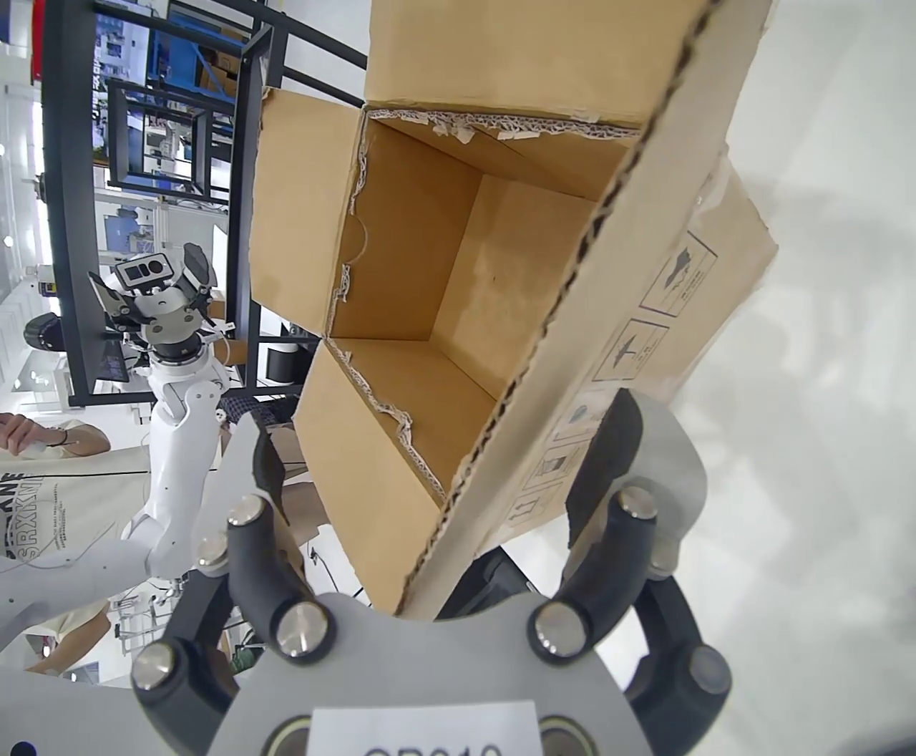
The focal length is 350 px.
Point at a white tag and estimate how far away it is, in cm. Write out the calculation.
Pixel: (478, 728)
Opposite edges: (310, 728), (538, 728)
Size in pixels = 538 - 310 = 228 px
Real size ≈ 3.3 cm
Distance = focal length * real size / size in pixels = 350 * 3.3 / 228 = 5.1 cm
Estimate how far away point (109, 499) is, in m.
0.611
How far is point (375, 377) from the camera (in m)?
0.354
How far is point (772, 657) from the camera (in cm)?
22.5
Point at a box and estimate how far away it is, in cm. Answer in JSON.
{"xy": [469, 263], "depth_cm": 41.2}
